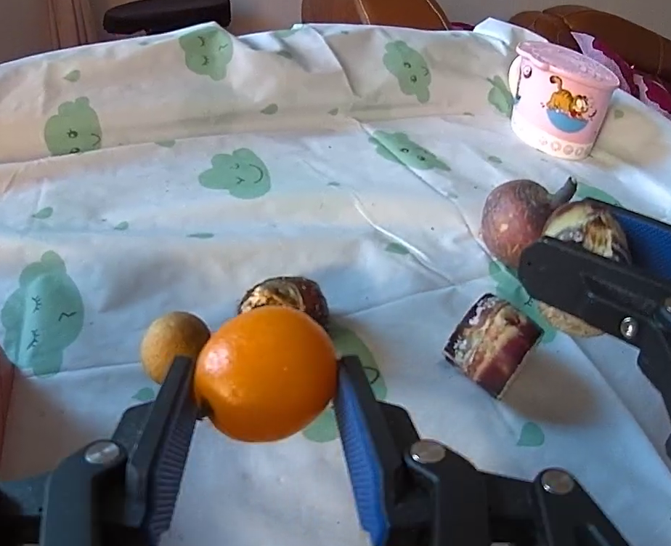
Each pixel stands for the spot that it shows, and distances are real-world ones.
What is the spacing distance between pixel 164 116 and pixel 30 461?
251 millimetres

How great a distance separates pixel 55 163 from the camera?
251mm

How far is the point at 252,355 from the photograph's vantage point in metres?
0.10

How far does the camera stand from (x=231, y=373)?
0.332ft

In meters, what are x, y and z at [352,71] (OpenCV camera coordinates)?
(0.019, -0.168, 0.347)

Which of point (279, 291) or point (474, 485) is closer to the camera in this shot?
point (474, 485)

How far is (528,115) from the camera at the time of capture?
0.36 meters

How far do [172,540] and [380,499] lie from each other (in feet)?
0.27

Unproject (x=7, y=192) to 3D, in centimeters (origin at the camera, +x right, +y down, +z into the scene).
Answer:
(-21.0, -5.2, 22.7)

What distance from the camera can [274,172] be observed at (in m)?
0.28

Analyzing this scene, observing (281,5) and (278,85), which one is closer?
(278,85)

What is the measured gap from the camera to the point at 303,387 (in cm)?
10.5

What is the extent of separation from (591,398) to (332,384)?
13.2 cm

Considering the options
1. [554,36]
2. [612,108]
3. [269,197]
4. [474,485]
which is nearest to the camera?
[474,485]

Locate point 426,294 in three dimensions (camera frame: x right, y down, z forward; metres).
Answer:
(0.043, 0.010, 0.208)

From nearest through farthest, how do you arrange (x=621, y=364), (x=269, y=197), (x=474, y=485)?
(x=474, y=485), (x=621, y=364), (x=269, y=197)

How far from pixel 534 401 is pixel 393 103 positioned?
0.900ft

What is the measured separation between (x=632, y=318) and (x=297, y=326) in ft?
0.28

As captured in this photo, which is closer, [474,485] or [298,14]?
[474,485]

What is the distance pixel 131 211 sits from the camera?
23.1 cm

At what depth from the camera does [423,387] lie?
0.560 ft

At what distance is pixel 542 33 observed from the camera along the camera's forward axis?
197.3 cm

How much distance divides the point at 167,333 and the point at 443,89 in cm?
34.0
